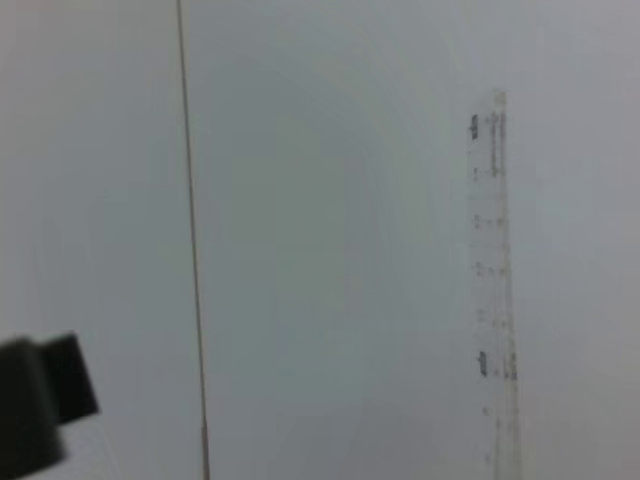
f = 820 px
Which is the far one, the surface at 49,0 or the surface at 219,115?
surface at 49,0
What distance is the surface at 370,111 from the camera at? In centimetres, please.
45.8
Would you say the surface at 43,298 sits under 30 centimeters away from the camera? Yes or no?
No.
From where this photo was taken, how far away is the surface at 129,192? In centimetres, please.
57.7
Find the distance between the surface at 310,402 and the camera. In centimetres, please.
47.4
